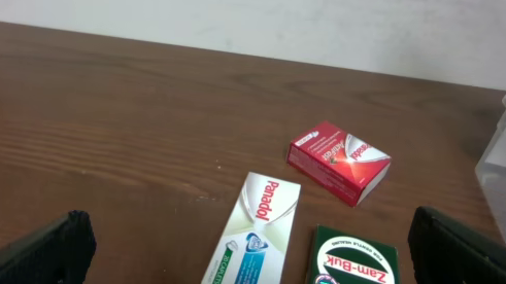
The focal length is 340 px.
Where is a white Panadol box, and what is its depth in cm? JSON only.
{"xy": [244, 271], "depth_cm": 23.1}
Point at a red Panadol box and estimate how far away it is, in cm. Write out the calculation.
Location: (345, 164)
Edges: (303, 135), (375, 185)
Apparent size = sqrt((375 - 303)^2 + (185 - 135)^2) = 88 px
Physical size: about 8.8 cm
Distance from the camera = focal length * physical size / apparent size = 340 * 8.8 / 88 = 34.0 cm
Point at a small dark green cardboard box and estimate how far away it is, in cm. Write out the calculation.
Location: (351, 260)
Edges: (310, 258), (397, 258)
Apparent size = 397 - 310 = 87 px
Physical size: about 6.8 cm
Distance from the camera = focal length * physical size / apparent size = 340 * 6.8 / 87 = 26.6 cm
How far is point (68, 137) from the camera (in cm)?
37.1
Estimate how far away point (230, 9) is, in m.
0.571
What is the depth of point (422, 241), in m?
0.084
